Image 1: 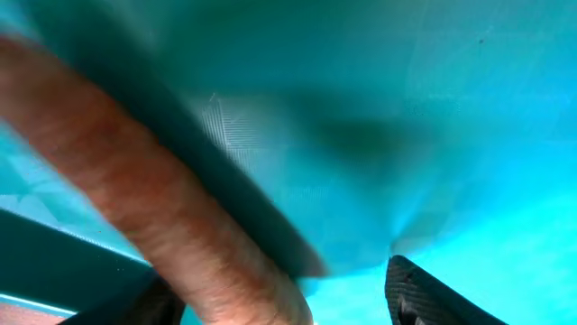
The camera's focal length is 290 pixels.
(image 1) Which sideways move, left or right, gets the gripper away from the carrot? right
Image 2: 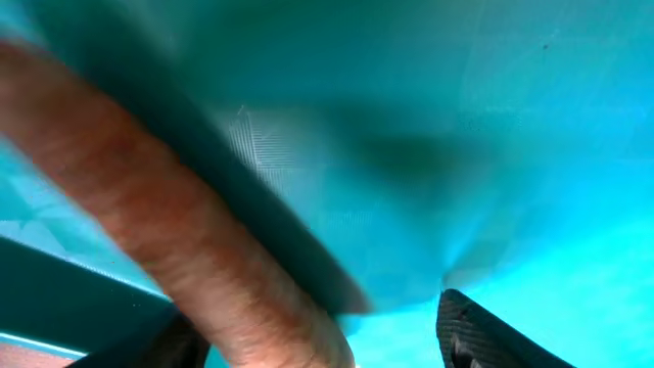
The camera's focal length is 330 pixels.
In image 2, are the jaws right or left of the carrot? right
